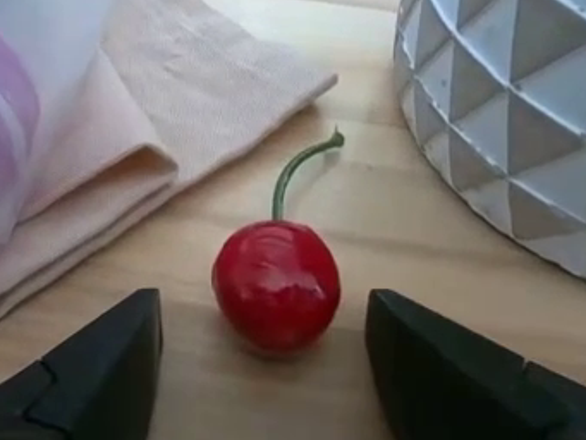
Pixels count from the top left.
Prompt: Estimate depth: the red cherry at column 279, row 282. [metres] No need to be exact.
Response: 0.10 meters.

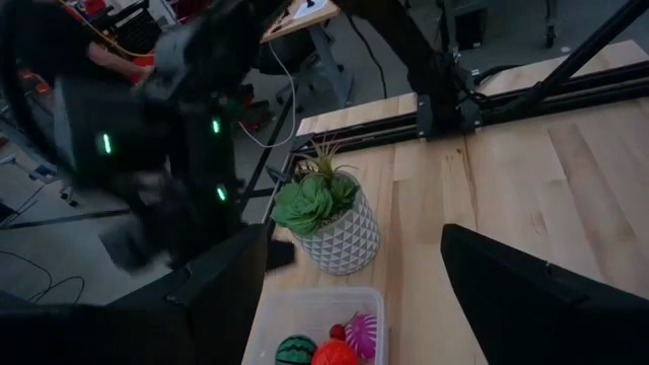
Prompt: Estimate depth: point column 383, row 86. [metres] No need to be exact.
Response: 2.60 meters.

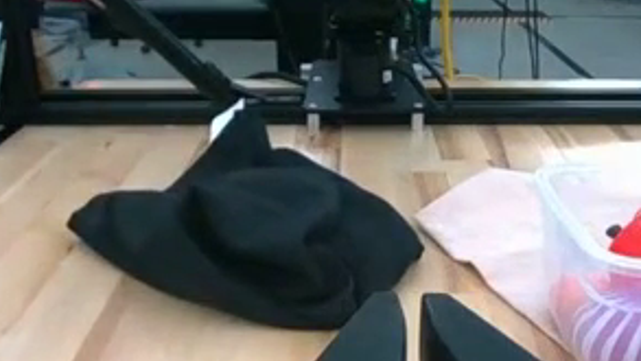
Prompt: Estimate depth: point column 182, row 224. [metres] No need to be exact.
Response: 0.41 meters.

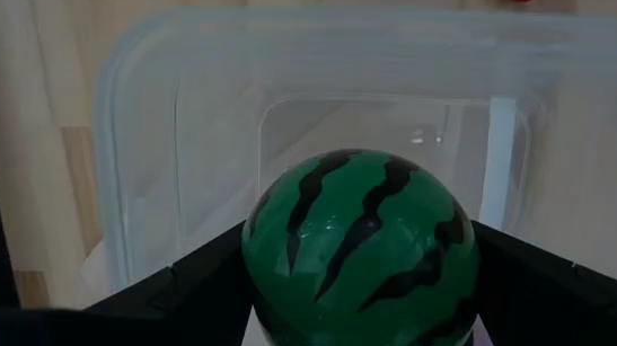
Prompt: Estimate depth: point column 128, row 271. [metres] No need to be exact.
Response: 0.18 meters.

